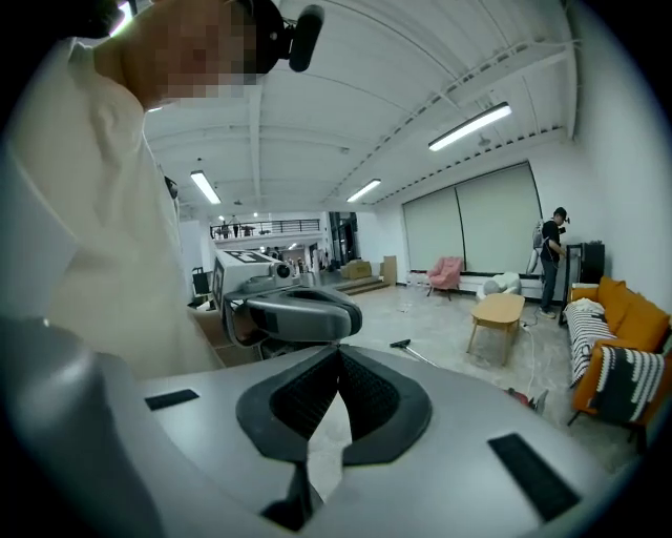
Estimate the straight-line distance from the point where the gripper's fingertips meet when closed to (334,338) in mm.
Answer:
8

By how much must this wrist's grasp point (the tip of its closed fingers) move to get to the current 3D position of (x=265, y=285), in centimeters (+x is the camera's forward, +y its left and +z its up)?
(6.9, 7.6, 3.6)

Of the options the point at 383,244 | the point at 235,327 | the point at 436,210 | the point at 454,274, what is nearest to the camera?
the point at 235,327

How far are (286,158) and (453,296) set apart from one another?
434.9 centimetres

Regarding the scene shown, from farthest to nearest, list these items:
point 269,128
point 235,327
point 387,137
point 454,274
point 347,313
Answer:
point 454,274 > point 387,137 > point 269,128 > point 235,327 > point 347,313

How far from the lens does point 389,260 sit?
5338 mm

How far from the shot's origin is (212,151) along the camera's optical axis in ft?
5.323

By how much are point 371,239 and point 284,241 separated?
3.223 m

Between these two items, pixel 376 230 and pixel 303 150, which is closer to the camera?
pixel 303 150

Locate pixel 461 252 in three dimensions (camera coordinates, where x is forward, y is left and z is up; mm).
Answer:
(3232, -2988, 427)

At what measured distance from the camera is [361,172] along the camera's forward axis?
9.686ft

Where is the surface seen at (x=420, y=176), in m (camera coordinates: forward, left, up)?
(3.346, -2.081, 2.347)

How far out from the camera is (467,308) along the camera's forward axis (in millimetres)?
2380

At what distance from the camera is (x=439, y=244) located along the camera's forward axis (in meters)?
3.755

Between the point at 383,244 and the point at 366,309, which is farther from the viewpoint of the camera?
the point at 383,244

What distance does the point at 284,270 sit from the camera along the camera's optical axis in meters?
0.201

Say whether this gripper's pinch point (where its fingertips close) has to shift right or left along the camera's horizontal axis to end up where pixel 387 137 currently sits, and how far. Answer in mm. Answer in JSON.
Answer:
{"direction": "right", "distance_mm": 805}

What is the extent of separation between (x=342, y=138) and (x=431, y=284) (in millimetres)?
3464

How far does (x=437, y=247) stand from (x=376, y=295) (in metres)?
2.115

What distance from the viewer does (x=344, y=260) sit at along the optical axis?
234.84 inches

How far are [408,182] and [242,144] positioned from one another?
3872mm

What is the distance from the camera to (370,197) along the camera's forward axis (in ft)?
15.234

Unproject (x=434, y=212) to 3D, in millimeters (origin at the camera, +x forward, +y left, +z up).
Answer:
(3702, -2584, 1531)

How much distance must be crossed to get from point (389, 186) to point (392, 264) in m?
2.478

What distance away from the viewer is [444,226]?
3.519m

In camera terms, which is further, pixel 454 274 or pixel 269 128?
pixel 454 274

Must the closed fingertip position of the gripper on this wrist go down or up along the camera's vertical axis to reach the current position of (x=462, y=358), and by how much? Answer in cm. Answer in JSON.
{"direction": "down", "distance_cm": 85.9}
